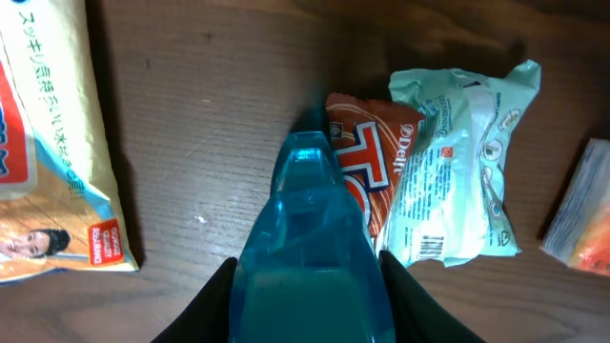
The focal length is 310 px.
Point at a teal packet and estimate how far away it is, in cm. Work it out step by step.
Position in the image: (448, 222)
Edges: (456, 263), (465, 71)
Span in pixels = √((465 - 456)² + (263 - 71)²) = 192 px
Actual span ≈ 10.5 cm
Distance = focal length × actual span / span in pixels = 310 × 10.5 / 192 = 17.0 cm
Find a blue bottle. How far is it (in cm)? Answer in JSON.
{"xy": [310, 298], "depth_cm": 7.1}
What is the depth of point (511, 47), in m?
0.170
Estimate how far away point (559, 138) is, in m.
0.184
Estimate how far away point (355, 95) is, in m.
0.177
